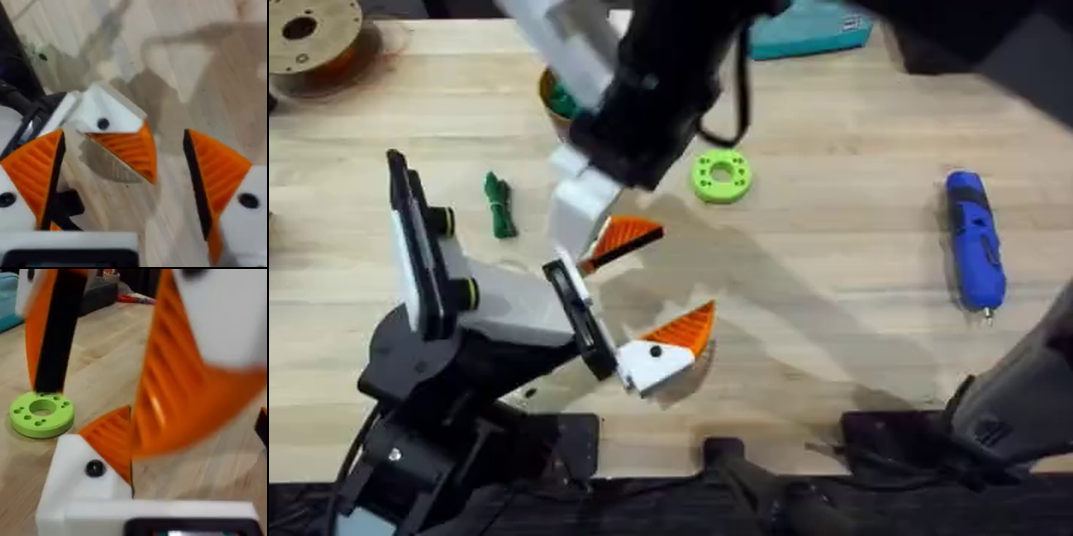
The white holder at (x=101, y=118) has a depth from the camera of 21.8 cm.
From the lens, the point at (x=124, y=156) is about 23.7 cm away.
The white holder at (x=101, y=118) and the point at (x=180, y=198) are 24.6 cm apart.
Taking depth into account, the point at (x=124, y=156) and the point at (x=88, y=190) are 24.1 cm apart.
